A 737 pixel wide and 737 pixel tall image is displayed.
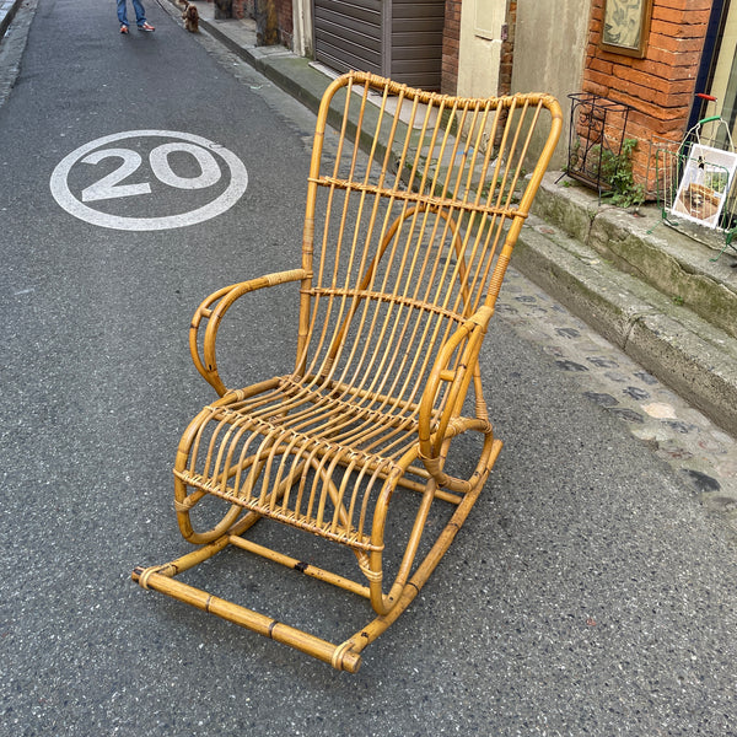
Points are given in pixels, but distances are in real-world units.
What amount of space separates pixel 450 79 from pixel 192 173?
2.56 m

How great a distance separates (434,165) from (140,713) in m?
4.49

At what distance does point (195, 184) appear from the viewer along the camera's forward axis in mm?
5625

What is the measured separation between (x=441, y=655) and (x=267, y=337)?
198 cm

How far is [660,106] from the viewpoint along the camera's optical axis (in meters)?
3.82

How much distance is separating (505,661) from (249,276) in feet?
9.11

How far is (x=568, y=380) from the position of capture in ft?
10.8

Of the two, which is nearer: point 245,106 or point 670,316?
point 670,316

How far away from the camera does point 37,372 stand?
3369mm

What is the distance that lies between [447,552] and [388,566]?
203 mm

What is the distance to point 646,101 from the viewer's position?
3920 millimetres

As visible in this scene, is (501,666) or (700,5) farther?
(700,5)

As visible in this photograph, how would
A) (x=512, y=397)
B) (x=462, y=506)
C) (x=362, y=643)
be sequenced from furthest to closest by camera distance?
1. (x=512, y=397)
2. (x=462, y=506)
3. (x=362, y=643)

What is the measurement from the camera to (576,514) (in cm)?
254

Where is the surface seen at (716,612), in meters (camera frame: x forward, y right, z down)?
(2.16, 1.02, 0.71)

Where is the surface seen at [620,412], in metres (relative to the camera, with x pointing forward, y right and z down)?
(3.06, 1.05, 0.18)

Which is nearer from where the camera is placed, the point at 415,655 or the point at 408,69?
the point at 415,655

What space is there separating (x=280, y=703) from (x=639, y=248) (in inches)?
111

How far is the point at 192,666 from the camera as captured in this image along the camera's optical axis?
2.03 meters

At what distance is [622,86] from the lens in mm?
4113

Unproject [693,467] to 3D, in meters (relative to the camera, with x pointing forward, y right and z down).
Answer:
(2.73, 1.21, 0.37)

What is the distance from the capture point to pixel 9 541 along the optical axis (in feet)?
8.01

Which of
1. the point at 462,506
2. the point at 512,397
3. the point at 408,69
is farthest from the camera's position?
the point at 408,69
